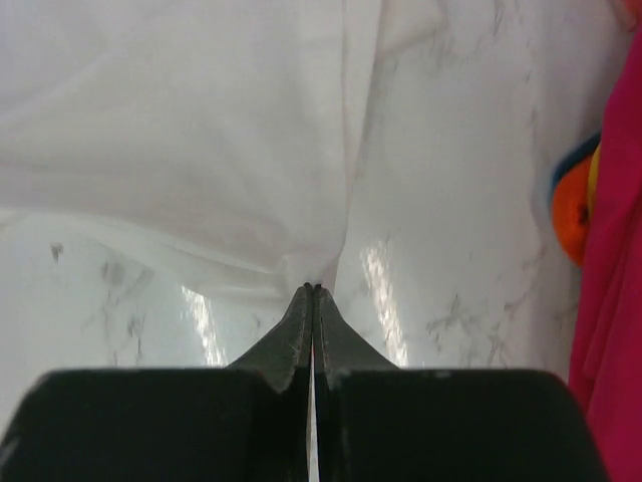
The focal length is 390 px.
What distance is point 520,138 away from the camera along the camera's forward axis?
0.201 meters

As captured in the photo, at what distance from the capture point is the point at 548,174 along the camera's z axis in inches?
7.95

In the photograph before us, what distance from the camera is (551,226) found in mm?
204

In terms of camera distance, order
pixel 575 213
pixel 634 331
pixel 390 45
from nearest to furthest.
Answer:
pixel 634 331
pixel 575 213
pixel 390 45

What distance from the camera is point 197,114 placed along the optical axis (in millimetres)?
197

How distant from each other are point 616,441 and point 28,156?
0.302m

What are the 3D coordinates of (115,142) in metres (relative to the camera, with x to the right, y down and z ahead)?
(-0.103, -0.051, 0.197)

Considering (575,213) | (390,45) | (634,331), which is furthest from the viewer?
(390,45)

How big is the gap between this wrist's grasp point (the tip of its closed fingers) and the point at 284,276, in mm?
54

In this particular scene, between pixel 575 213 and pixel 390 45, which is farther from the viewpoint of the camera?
pixel 390 45

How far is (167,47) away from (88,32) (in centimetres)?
4.1

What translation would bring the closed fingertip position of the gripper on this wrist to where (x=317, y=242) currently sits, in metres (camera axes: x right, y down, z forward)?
(0.001, -0.020, 0.051)

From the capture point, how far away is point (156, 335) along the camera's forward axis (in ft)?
0.685

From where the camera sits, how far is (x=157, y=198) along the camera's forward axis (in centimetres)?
19.9

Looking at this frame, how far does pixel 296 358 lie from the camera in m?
0.083

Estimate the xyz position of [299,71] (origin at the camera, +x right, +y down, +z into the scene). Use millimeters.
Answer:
(-10, -84, 194)

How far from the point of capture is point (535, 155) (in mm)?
201

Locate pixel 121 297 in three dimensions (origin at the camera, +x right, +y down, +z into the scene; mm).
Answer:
(-105, 30, 208)

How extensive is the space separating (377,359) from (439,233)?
0.440 feet

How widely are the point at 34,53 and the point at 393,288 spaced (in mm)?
220

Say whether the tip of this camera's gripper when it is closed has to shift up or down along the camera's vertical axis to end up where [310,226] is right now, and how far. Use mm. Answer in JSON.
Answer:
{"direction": "up", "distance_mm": 29}

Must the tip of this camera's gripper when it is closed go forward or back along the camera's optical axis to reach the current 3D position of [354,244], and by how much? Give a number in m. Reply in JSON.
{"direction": "forward", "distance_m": 0.056}

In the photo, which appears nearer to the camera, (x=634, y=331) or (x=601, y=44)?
(x=634, y=331)

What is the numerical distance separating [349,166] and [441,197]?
51 millimetres

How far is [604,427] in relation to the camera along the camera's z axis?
0.541ft

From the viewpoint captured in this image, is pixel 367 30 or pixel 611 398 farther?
pixel 367 30

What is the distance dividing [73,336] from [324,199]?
0.504ft
